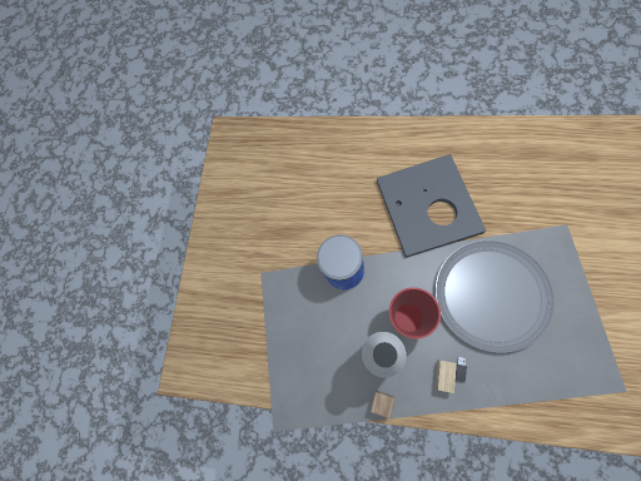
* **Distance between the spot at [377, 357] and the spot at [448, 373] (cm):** 20
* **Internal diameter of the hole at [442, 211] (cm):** 5
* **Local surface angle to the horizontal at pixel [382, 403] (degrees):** 0
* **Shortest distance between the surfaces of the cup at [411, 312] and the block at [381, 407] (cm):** 10
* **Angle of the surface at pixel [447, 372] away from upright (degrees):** 90
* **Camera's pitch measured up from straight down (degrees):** 19
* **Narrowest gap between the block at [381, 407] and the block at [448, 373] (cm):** 7
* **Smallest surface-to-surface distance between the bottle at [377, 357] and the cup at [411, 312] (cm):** 1
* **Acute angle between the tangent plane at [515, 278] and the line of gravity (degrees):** 90
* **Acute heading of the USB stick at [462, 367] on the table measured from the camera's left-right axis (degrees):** 78
